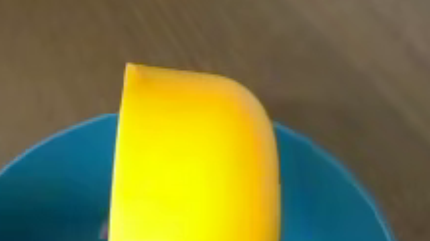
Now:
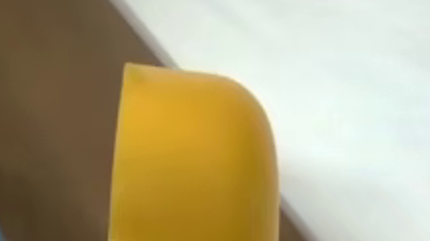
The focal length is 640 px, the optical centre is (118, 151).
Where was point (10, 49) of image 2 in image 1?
out of view
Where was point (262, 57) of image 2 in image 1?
out of view
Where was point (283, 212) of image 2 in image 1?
out of view
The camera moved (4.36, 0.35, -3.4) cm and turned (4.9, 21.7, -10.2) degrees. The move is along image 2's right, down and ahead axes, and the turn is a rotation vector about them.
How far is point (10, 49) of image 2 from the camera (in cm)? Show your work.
Same point in image 1: out of view, so can't triangulate
Depth by eye: about 54.1 cm
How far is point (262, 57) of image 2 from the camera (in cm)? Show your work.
Same point in image 1: out of view, so can't triangulate
Depth by eye: about 48.1 cm
